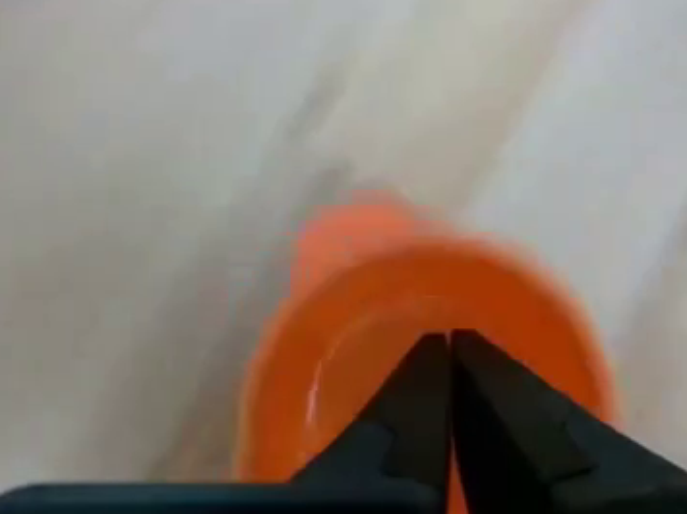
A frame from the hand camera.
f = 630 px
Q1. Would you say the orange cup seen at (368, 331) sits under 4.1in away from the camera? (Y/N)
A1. N

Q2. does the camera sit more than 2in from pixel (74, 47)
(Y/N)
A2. Y

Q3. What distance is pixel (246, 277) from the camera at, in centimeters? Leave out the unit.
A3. 13.4

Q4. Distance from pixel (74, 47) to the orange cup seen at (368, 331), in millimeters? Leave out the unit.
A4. 91

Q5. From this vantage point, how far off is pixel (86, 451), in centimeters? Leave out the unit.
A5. 12.8

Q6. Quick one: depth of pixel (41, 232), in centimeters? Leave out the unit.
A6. 13.6

